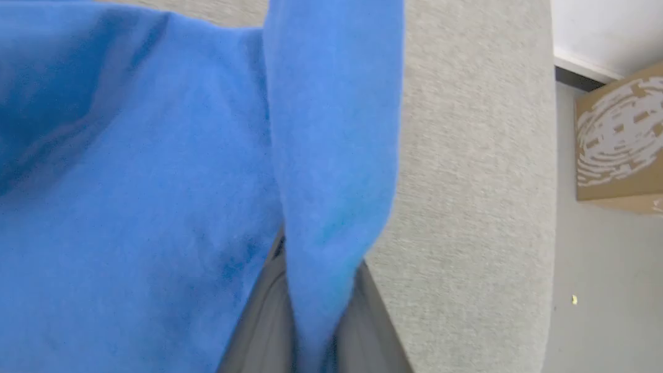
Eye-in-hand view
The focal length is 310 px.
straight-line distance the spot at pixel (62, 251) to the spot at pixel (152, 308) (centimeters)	4.5
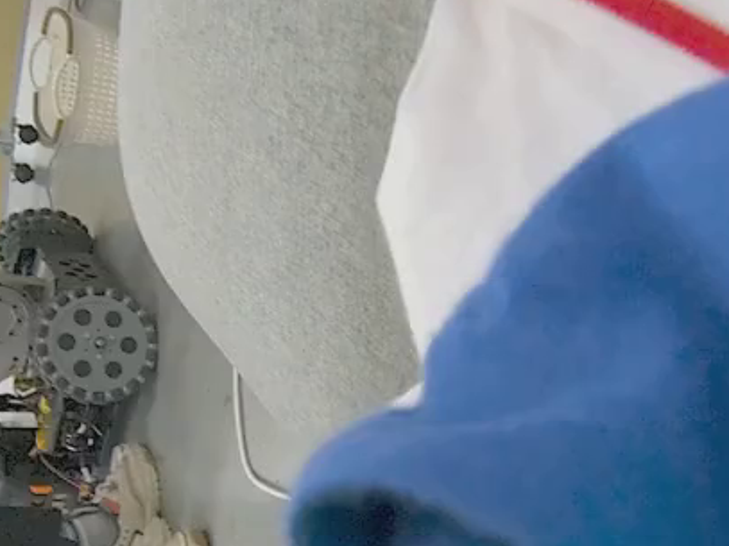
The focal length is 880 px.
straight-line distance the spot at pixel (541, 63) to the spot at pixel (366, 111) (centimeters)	6.4
